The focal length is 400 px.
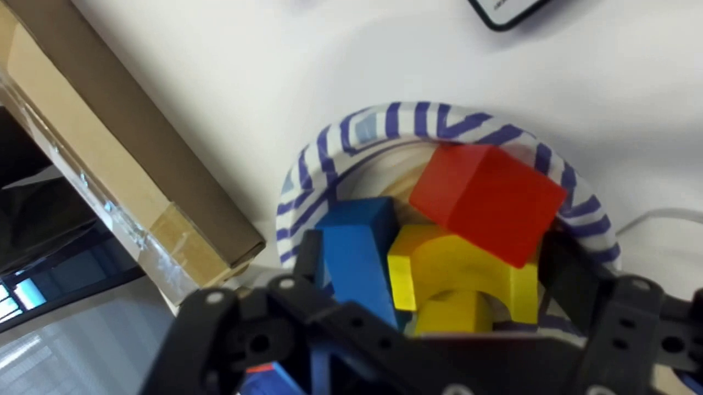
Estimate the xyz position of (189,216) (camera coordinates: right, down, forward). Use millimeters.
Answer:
(-101, 12, 247)

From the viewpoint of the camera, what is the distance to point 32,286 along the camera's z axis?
2.845m

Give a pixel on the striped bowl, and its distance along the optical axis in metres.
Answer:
(406, 118), 0.151 metres

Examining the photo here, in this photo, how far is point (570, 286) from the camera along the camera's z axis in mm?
138

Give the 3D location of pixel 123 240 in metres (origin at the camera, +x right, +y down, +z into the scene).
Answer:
(-0.193, 0.036, 0.338)

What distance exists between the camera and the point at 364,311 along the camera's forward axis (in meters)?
0.095

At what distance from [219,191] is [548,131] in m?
0.232

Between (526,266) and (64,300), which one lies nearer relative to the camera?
(526,266)

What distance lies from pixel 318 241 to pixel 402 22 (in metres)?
0.101

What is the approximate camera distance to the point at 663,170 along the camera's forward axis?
14.6cm

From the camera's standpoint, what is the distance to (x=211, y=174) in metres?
0.312

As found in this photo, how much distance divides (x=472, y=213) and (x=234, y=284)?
0.292 m

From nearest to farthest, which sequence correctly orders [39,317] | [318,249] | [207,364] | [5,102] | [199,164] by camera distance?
[207,364] → [318,249] → [199,164] → [5,102] → [39,317]

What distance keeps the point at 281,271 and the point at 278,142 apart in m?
0.116

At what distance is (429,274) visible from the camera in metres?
0.179

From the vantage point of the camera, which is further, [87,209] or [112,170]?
[87,209]

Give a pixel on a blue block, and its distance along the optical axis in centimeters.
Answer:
(352, 260), 19.3 centimeters

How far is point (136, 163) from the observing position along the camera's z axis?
0.244m

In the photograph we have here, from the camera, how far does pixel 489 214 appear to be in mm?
137
